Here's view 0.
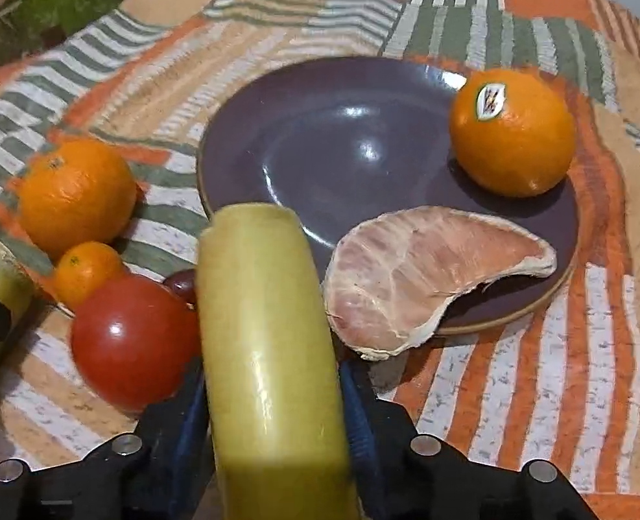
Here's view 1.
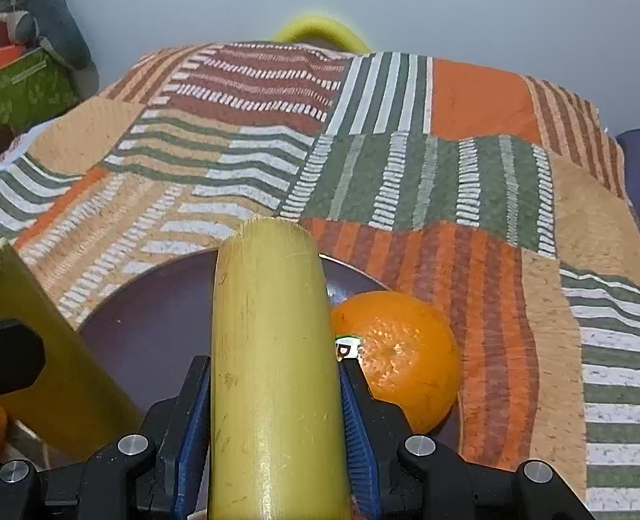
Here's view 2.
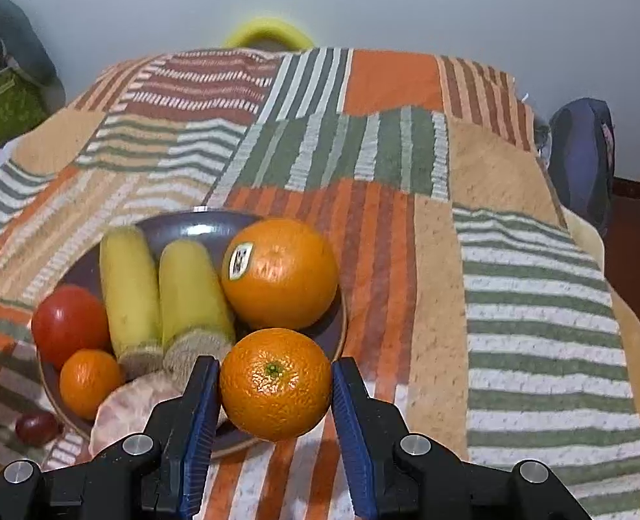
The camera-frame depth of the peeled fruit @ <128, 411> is 16.3 cm.
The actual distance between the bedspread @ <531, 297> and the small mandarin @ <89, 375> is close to 27.1 cm.
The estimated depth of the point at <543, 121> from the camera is 55.9 cm.
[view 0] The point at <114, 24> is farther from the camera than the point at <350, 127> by 9.9 cm.
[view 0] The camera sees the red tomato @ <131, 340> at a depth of 11.3 cm.
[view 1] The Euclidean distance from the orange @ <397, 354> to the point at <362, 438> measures 6.5 cm.
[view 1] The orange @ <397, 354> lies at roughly 14.5 cm from the camera.
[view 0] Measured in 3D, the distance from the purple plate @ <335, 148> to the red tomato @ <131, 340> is 14.5 cm.
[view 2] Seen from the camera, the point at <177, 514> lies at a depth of 5.7 cm.
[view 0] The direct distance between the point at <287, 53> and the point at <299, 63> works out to 6.9 cm.
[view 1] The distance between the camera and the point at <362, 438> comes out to 8.3 cm.
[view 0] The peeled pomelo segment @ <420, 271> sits 12.9 cm from the camera.
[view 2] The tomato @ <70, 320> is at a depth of 18.5 cm.
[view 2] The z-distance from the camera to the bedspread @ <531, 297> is 24.7 cm.
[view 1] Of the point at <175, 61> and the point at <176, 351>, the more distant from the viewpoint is the point at <175, 61>.
